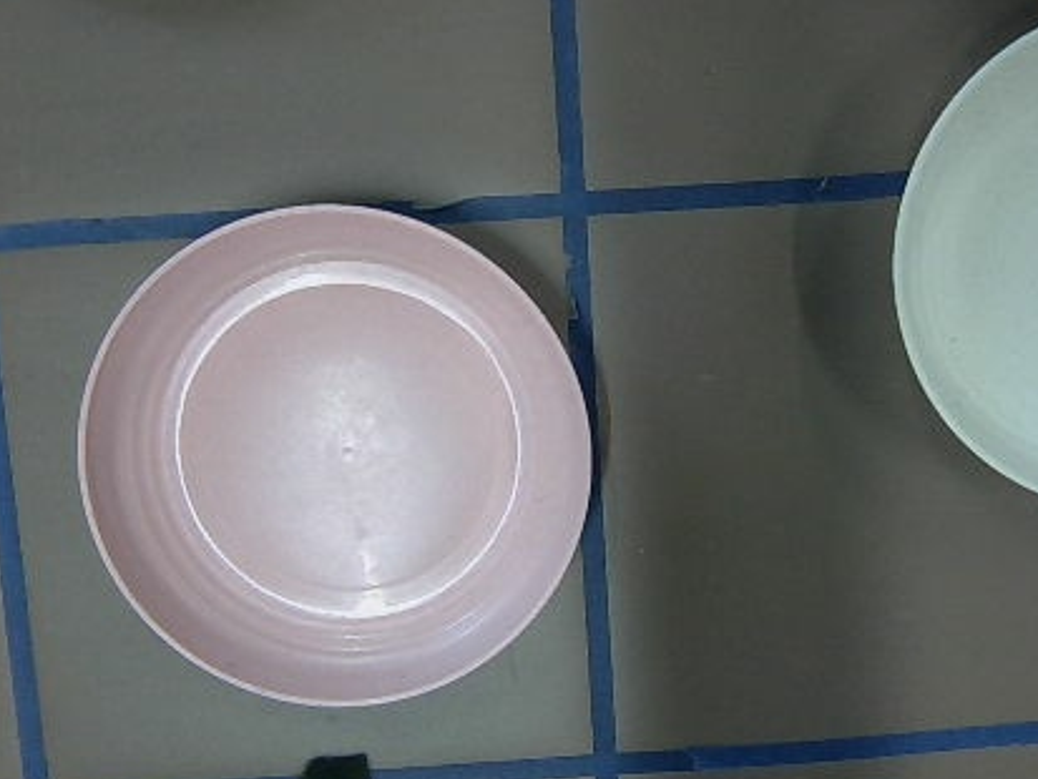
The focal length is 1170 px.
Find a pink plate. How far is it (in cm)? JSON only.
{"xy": [335, 453], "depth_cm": 48.9}
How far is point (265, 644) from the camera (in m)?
0.497
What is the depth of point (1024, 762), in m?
0.513
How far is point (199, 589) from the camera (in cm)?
49.4
